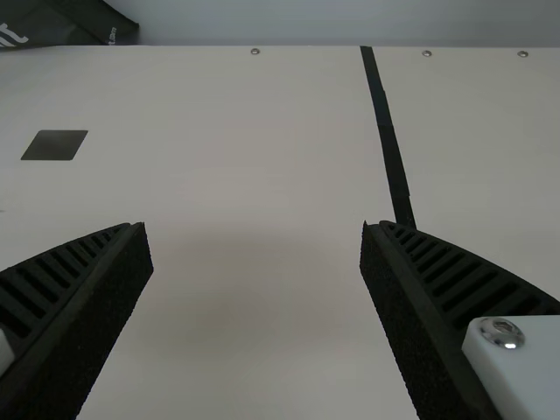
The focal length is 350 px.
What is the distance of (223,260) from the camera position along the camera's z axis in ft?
0.97

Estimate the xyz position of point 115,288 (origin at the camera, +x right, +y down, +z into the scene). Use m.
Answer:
(-0.049, 0.023, 0.101)

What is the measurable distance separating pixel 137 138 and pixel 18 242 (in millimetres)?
153

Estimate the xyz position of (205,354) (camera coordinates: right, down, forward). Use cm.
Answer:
(-5.5, 10.5, 24.9)

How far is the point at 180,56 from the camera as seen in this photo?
0.48 meters

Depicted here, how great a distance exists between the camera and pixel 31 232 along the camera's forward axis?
30.1cm

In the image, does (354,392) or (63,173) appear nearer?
(354,392)

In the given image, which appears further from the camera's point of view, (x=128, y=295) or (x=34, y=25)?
(x=34, y=25)

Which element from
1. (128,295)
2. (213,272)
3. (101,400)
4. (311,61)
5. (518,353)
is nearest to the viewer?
(518,353)

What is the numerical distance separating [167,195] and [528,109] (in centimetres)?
45.3

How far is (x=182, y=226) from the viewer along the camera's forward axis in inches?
12.28

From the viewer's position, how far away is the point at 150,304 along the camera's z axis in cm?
26.8

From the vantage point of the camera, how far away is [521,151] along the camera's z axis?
0.39 m

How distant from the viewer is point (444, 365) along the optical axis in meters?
0.07

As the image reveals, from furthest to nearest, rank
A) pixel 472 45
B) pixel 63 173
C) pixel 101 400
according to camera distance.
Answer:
pixel 472 45 → pixel 63 173 → pixel 101 400

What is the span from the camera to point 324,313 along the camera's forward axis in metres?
0.27

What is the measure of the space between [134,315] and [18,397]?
215 mm

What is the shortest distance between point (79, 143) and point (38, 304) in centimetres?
34.4

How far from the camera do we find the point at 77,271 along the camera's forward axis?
0.09 m

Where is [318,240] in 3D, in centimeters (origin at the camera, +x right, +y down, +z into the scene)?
(3.3, 2.7, 30.9)

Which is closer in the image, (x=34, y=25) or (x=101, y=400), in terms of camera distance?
(x=101, y=400)

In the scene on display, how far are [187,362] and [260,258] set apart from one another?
0.322ft

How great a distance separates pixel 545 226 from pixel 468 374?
1.120 feet
